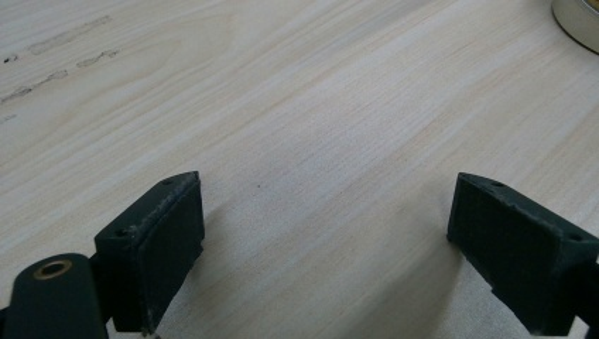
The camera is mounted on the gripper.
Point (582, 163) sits 11.7 cm from the camera.
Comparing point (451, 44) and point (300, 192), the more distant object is point (451, 44).
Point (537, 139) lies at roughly 12.2 cm from the camera.
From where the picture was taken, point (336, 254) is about 10.1 cm away.
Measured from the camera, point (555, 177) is 11.4 cm away.
